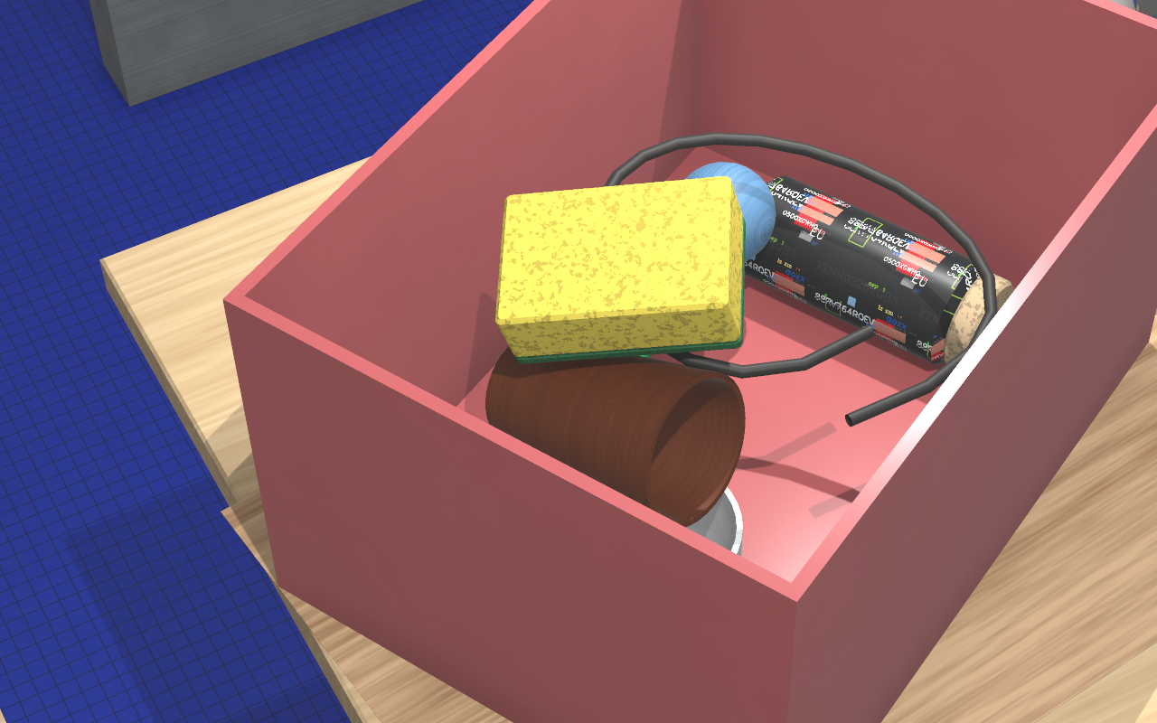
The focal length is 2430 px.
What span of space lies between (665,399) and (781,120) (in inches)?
13.17

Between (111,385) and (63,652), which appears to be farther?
(111,385)

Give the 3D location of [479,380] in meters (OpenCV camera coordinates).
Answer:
(-0.055, 0.010, 1.340)

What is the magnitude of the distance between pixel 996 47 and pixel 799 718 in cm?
40.1

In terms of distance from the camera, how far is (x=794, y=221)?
133.6 centimetres

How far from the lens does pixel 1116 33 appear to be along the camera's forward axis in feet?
3.981

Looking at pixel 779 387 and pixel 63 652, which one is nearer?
pixel 779 387

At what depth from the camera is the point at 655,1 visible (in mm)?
1325

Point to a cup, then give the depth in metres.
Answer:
(625,425), 1.124 metres

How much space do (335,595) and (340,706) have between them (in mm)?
962

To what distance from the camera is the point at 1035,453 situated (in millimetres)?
1231

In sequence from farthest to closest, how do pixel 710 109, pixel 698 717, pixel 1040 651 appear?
pixel 710 109 > pixel 1040 651 > pixel 698 717

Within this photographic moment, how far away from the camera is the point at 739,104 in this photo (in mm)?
1415

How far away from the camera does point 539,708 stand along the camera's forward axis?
3.846 feet

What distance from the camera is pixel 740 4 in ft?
4.461

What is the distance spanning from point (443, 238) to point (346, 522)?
0.161 meters

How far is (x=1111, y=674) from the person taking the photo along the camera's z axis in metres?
1.211

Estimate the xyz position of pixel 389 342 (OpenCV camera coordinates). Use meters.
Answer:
(-0.096, -0.009, 1.230)
